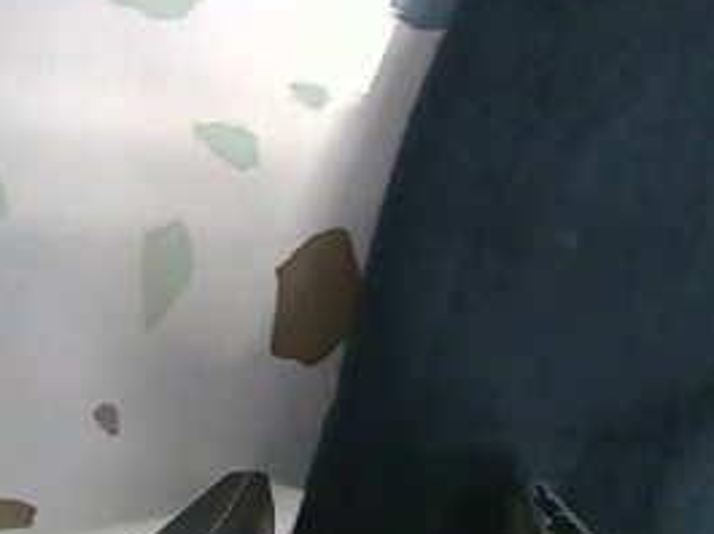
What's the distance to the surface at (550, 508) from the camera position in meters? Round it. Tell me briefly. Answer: 0.12 metres from the camera.
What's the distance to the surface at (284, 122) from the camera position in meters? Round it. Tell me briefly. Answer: 0.13 metres from the camera.
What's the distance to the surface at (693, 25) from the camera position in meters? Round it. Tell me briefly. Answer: 0.13 metres from the camera.
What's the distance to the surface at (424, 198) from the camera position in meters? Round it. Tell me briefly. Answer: 0.13 metres from the camera.
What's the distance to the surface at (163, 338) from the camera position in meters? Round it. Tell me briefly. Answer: 0.14 metres from the camera.
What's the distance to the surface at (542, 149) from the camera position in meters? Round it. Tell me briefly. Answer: 0.13 metres from the camera.
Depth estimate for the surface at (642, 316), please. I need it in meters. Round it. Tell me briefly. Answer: Somewhere near 0.15 metres.
